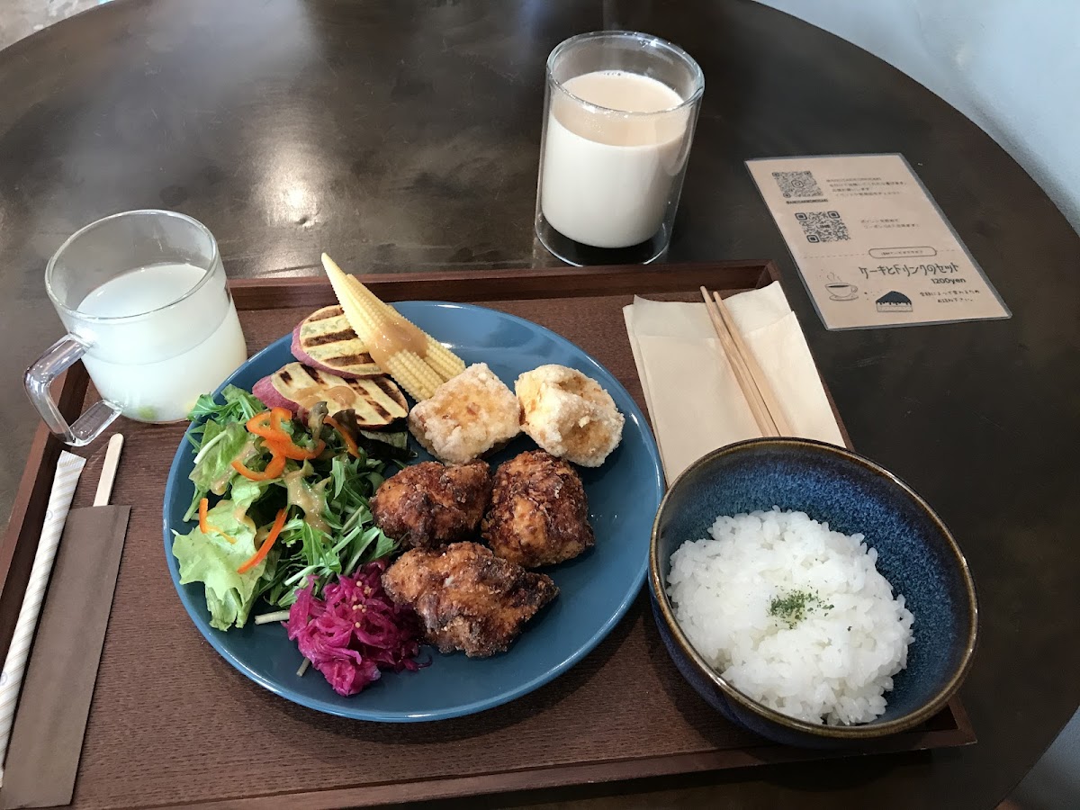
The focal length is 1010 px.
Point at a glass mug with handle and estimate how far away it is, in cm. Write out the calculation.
Position in the image: (137, 320)
Edges: (83, 444), (183, 215)
Size in the image = sqrt((183 - 83)^2 + (444 - 215)^2) = 250 px
True size: about 11.6 cm
Depth = focal length * true size / size in the image = 1010 * 11.6 / 250 = 46.9 cm
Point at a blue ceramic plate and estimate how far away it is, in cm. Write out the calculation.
Position in the image: (573, 578)
Edges: (249, 677), (652, 436)
Size in the image = sqrt((652 - 249)^2 + (677 - 436)^2) = 470 px
True size: about 19.9 cm
Depth = focal length * true size / size in the image = 1010 * 19.9 / 470 = 42.8 cm
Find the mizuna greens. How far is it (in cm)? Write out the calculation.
Position in the image: (279, 502)
Edges: (205, 590), (352, 422)
Size in the image = sqrt((352 - 205)^2 + (590 - 422)^2) = 223 px
True size: about 9.7 cm
Depth = focal length * true size / size in the image = 1010 * 9.7 / 223 = 43.9 cm
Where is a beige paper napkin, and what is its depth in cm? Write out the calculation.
Position in the image: (709, 377)
Edges: (634, 360), (824, 390)
Size in the image = sqrt((824 - 634)^2 + (390 - 360)^2) = 192 px
True size: about 10.0 cm
Depth = focal length * true size / size in the image = 1010 * 10.0 / 192 = 52.6 cm
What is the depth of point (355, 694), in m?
0.40
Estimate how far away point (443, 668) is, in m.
0.41
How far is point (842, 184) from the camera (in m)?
0.65
